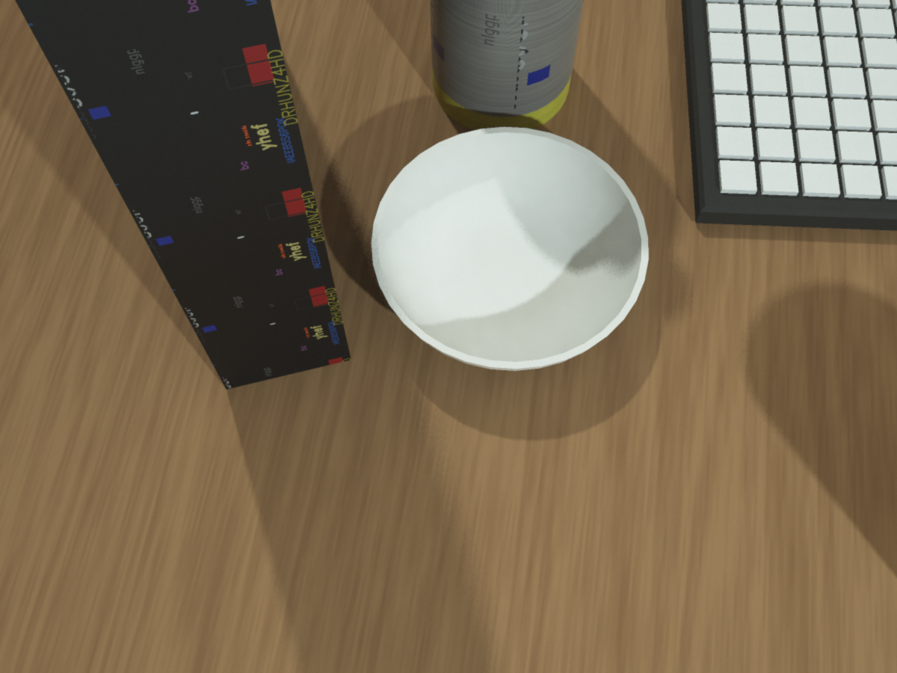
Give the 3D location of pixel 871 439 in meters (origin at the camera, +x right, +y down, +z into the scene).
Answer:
(0.181, 0.044, 0.437)

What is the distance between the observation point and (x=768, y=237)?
47.9 cm

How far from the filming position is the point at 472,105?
19.18 inches

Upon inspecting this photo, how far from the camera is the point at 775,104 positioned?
1.607 ft

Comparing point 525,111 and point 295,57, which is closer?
point 525,111

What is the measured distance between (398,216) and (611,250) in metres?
0.10

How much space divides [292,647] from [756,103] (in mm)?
326

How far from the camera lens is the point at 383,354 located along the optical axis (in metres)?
0.45

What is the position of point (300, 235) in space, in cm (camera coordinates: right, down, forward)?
(-5.1, -3.5, 34.9)

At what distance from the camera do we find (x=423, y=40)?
52.8 cm

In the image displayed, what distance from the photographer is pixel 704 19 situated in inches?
20.29

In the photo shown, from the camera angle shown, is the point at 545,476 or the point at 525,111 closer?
the point at 545,476

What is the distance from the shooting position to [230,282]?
1.199 ft

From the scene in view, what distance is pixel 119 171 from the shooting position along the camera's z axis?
0.964ft

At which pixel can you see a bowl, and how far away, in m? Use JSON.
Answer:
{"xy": [510, 248], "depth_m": 0.472}

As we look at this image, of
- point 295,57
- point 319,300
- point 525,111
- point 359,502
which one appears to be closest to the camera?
point 319,300

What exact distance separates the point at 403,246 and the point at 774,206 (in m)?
0.17

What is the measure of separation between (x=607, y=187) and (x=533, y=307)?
64 millimetres
